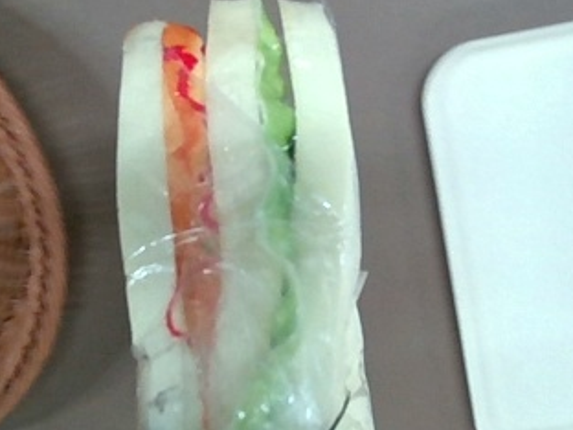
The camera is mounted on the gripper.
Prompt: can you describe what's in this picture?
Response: a sandwich in clear plastic wrap lies in the middle of a plain grey-brown surface, with white bread and layers of orange, red and green filling. part of a woven basket shows at the left edge. on the right there's part of a flat white object with a rounded corner, maybe a tray or board.

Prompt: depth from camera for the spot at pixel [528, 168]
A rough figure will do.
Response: ~41 cm

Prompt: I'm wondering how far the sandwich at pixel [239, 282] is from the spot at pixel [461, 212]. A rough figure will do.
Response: ~31 cm

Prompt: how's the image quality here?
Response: it's a bit soft and washed out, with some shiny glare on the plastic.

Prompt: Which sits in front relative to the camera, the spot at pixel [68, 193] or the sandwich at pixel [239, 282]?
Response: the sandwich at pixel [239, 282]

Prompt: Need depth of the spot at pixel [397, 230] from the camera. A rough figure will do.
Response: ~43 cm

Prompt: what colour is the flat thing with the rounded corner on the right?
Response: white, slightly bluish

